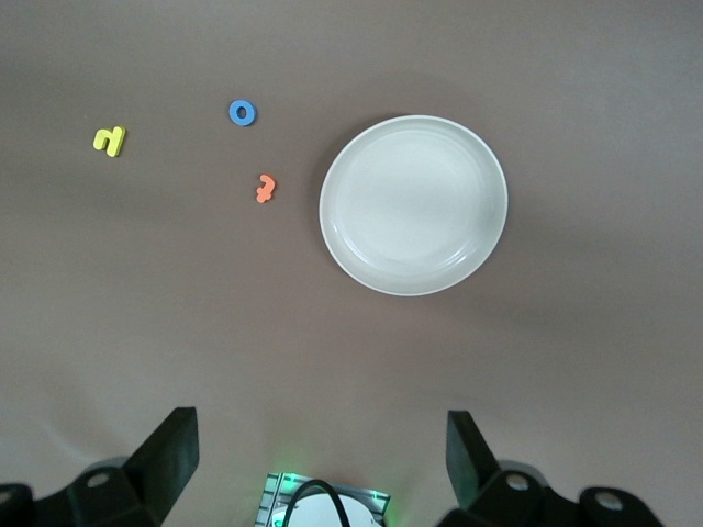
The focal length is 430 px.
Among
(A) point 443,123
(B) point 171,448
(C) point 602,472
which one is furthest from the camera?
(C) point 602,472

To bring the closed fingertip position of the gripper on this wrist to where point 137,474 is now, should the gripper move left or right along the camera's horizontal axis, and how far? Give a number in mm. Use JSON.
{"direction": "left", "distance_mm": 47}

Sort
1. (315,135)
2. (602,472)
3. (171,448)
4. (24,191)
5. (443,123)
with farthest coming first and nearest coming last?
(602,472), (24,191), (315,135), (443,123), (171,448)

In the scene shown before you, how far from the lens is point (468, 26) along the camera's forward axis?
39.9 cm

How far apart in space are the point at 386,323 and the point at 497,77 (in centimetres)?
30.2

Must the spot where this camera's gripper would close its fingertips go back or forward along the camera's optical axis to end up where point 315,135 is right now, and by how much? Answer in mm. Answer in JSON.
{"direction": "forward", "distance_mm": 279}

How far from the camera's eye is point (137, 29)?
1.323ft

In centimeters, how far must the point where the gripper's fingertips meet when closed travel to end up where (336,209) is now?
32.4

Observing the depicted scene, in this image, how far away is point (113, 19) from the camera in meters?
0.401

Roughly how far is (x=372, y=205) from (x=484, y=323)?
21.0cm

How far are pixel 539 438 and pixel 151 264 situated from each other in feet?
1.911

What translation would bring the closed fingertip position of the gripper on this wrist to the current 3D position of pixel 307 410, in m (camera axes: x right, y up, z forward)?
(-0.056, -0.144, 0.433)

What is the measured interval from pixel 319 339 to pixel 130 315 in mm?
242

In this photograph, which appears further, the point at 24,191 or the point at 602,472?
the point at 602,472

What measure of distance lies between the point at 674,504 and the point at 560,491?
0.184 meters

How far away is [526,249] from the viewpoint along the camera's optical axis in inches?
19.37

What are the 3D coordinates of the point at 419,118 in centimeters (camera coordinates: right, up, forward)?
(6.3, 14.3, 41.1)

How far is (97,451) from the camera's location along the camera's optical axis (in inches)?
25.11

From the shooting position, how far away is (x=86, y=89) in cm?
42.6

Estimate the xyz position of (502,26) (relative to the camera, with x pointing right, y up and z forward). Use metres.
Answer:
(0.140, 0.226, 0.399)

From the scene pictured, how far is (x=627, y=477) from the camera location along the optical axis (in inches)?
25.31

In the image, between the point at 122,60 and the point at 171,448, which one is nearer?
the point at 171,448

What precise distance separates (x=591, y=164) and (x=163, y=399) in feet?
2.024

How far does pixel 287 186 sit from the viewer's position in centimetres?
46.5

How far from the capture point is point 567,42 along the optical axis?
1.323ft

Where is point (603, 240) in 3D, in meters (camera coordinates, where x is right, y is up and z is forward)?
(0.287, 0.028, 0.486)

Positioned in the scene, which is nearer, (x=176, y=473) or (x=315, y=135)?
(x=176, y=473)
